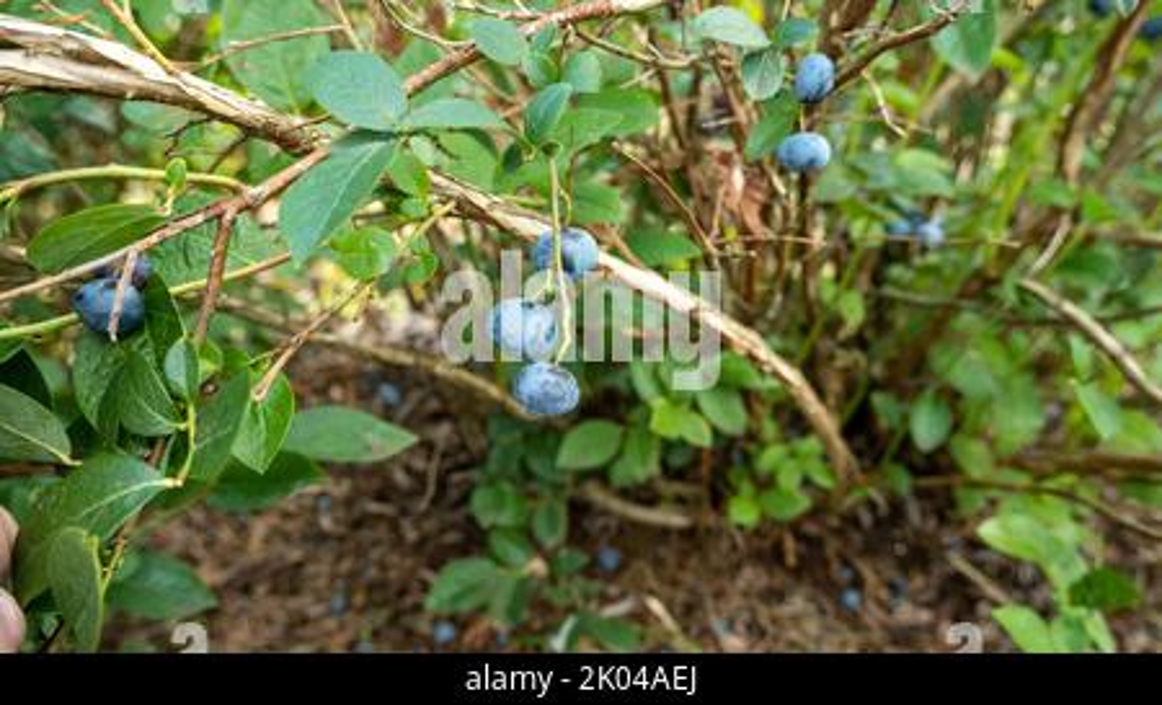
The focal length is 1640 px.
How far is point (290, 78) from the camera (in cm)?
41.9
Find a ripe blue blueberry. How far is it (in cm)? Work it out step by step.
Location: (104, 306)
Opposite edges: (73, 298), (143, 316)
Size in pixels = √((143 − 73)² + (316 − 298)²) = 72 px
True size ≈ 1.5 cm
Depth = focal length × true size / size in pixels = 1640 × 1.5 / 72 = 34.2 cm
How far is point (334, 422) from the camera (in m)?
0.438
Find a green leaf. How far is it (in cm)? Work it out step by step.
Location: (83, 510)
Opposite edges: (14, 574), (143, 463)
Size in pixels = √((143 − 14)² + (574 − 463)²) = 170 px
True size ≈ 3.5 cm
Depth = focal length × true size / size in pixels = 1640 × 3.5 / 170 = 33.8 cm
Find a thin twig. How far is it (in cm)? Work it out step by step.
Location: (267, 40)
Opposite edges: (200, 63), (339, 24)
Size in pixels = √((339 − 200)² + (63 − 24)²) = 144 px
True size ≈ 3.4 cm
Depth = focal length × true size / size in pixels = 1640 × 3.4 / 144 = 38.7 cm
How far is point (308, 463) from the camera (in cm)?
41.6
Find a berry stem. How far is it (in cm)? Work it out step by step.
Location: (559, 264)
Opposite edges: (553, 153), (564, 355)
Size in pixels = √((564 − 553)² + (355 − 153)²) = 202 px
True size ≈ 4.2 cm
Depth = focal length × true size / size in pixels = 1640 × 4.2 / 202 = 34.1 cm
